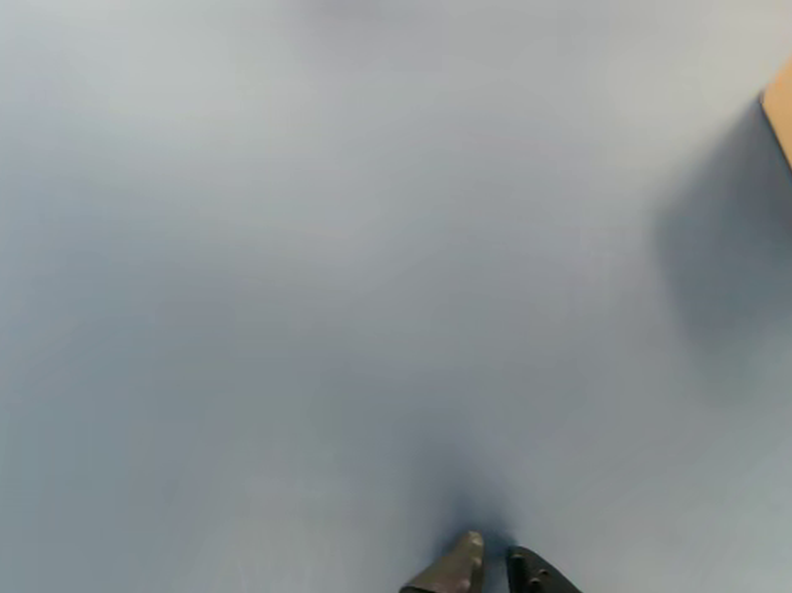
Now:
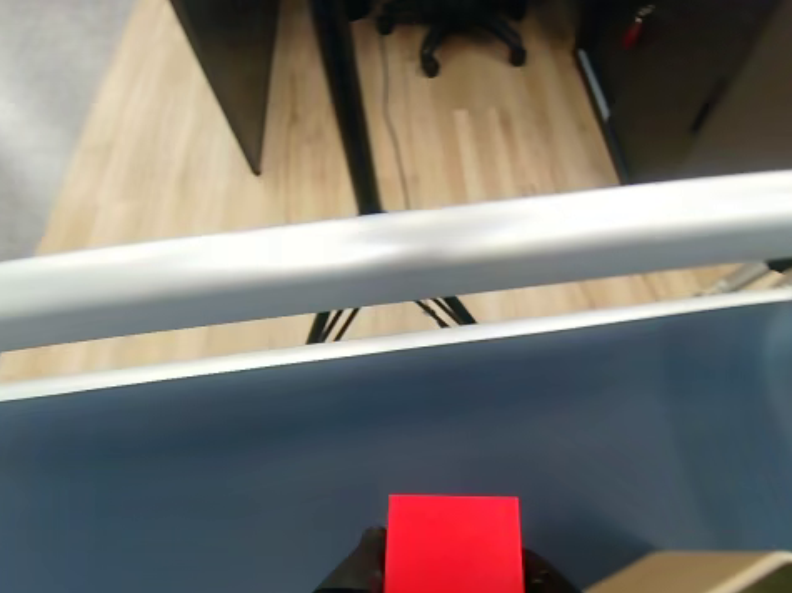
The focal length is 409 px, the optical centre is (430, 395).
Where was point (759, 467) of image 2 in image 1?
out of view
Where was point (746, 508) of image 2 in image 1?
out of view
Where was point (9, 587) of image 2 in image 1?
out of view
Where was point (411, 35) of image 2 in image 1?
out of view
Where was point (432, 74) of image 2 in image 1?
out of view
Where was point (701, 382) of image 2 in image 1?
out of view
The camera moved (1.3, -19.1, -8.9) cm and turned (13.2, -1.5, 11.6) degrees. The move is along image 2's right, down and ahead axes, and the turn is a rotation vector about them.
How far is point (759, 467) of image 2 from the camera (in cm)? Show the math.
In image 1: out of view, so can't triangulate
Estimated depth ≈ 20.2 cm
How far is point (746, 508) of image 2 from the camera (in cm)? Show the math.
In image 1: out of view, so can't triangulate
Estimated depth ≈ 19.8 cm
